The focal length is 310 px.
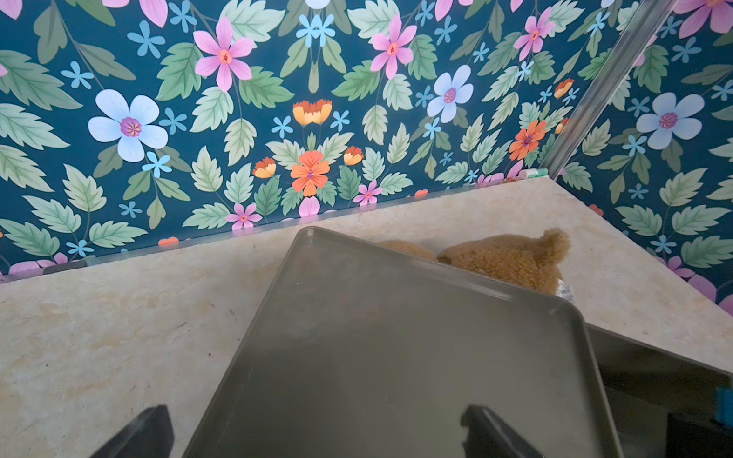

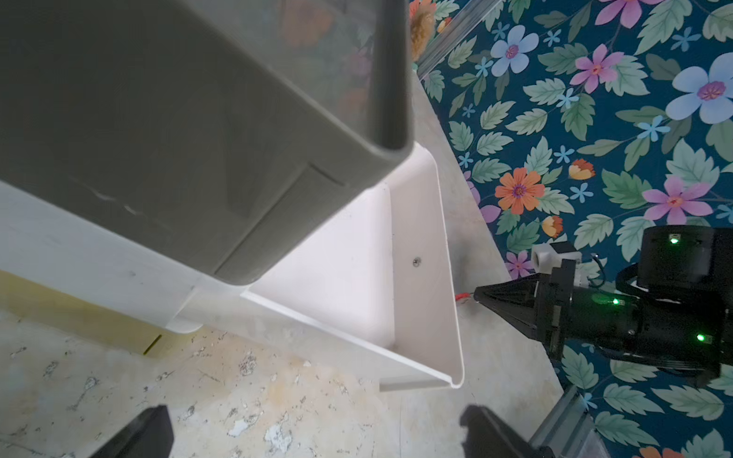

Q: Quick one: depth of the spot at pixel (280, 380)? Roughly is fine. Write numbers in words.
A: Twenty-four centimetres
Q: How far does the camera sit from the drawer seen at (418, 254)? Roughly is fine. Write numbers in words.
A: Twenty-eight centimetres
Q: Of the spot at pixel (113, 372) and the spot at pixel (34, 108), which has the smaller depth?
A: The spot at pixel (34, 108)
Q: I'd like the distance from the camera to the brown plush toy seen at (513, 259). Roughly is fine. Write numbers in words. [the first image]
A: Thirty-eight centimetres
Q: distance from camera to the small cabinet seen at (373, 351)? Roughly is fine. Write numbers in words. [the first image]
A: Seventeen centimetres
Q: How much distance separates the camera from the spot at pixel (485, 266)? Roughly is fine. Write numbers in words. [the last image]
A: Sixty-one centimetres
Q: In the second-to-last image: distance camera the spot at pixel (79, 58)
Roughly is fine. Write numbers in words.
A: Thirty-one centimetres
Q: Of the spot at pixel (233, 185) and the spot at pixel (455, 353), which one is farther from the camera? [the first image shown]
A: The spot at pixel (233, 185)
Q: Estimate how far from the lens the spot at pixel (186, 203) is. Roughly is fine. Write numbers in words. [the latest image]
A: Seven centimetres
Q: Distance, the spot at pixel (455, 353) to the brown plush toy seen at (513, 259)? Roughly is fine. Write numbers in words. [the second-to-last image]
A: Twenty-three centimetres
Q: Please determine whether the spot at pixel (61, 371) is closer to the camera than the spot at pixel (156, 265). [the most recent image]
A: No
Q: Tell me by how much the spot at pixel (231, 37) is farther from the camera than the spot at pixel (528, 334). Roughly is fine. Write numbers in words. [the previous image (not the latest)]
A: Seventeen centimetres
